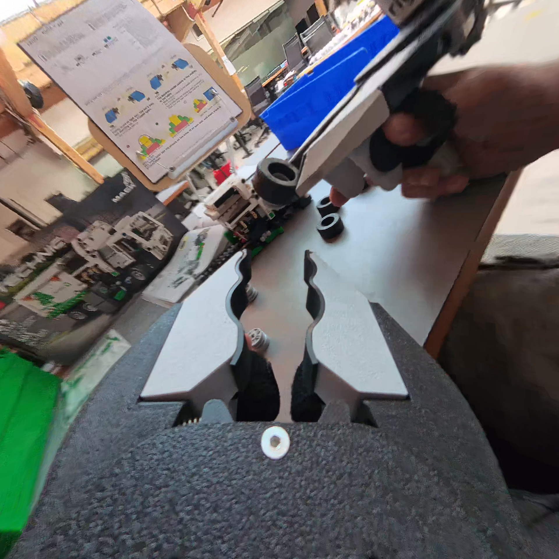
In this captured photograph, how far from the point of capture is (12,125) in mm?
4861

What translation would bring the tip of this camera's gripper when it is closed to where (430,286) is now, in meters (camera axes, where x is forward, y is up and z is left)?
(0.015, -0.019, -0.108)

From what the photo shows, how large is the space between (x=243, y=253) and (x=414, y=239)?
0.155 meters

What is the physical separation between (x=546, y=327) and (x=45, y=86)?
782.4 centimetres

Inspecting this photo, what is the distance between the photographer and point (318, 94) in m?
0.450

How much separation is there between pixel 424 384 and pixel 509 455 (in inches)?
9.96

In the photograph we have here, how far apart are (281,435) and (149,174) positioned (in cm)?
64.5

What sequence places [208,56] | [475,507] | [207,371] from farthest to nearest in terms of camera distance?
[208,56] → [207,371] → [475,507]

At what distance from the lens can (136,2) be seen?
570 mm

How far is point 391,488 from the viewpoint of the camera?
44 mm

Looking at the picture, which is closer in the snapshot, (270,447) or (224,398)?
(270,447)

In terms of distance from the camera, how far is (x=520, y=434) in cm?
20.2

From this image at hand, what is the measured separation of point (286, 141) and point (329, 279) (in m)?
0.591

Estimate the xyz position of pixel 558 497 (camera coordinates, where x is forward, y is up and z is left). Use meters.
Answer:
(0.174, -0.161, -0.207)

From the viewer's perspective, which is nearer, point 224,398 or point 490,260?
point 224,398

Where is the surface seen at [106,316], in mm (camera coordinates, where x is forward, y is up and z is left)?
(472, -75, 347)

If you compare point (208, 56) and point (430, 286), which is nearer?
point (430, 286)

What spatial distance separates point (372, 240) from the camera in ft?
0.752

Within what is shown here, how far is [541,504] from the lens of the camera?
0.564 feet

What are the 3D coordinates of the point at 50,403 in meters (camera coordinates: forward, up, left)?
(0.364, -0.193, 0.356)

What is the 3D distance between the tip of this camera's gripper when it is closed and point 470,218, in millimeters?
158

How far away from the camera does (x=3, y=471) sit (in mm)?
246

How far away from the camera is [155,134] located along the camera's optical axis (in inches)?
21.77

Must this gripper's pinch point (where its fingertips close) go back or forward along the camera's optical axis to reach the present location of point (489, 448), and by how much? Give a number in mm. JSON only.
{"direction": "back", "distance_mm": 100}

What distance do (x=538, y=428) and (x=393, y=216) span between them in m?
0.217

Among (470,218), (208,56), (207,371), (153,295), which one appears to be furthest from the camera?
(208,56)

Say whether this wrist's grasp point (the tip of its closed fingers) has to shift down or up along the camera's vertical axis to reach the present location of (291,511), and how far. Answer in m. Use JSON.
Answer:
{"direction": "down", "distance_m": 0.055}
